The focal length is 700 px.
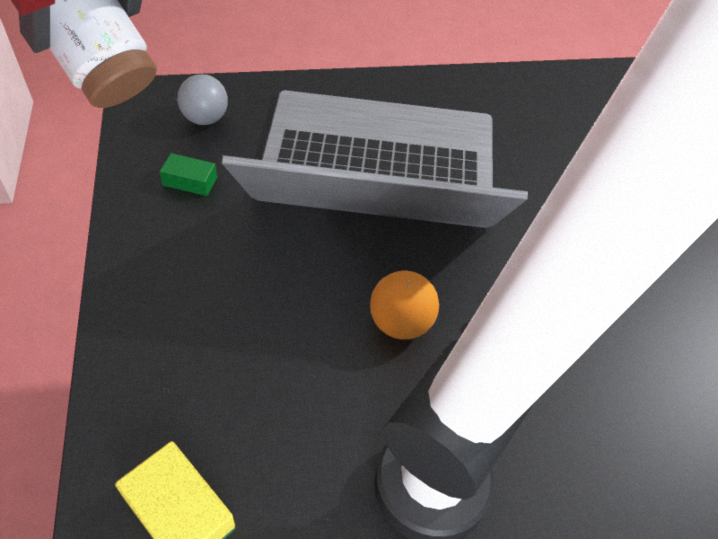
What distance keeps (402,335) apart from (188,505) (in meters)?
0.272

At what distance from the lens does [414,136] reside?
0.967m

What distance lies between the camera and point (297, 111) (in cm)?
98.3

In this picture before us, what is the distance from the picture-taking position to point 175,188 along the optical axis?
89.9 cm

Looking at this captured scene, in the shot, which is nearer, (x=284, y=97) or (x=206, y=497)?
(x=206, y=497)

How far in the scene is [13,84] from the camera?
2.035 m

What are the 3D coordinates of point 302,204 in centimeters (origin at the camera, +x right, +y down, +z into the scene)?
(-7.1, -8.2, 89.0)

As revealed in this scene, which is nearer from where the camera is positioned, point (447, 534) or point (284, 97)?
point (447, 534)

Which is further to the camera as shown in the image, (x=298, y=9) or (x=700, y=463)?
(x=298, y=9)

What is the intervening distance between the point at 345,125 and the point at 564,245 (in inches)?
26.92

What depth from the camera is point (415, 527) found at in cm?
63.0

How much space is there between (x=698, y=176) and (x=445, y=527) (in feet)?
1.499

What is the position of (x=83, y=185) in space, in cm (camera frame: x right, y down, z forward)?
(-79.0, -24.1, 201.8)

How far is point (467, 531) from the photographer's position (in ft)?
2.101

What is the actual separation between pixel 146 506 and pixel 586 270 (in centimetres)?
46.9

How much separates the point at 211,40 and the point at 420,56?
733 millimetres

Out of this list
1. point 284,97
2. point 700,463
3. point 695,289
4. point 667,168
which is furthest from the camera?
point 284,97

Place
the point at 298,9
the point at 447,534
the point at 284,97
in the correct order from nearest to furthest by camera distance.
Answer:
the point at 447,534, the point at 284,97, the point at 298,9

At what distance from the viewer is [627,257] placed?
307 millimetres

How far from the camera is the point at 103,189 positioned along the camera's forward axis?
89.3 cm

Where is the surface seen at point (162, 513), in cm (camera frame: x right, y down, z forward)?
(-17.3, 21.5, 62.1)

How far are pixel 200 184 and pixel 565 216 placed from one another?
2.096 feet

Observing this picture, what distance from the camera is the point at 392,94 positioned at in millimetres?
1035
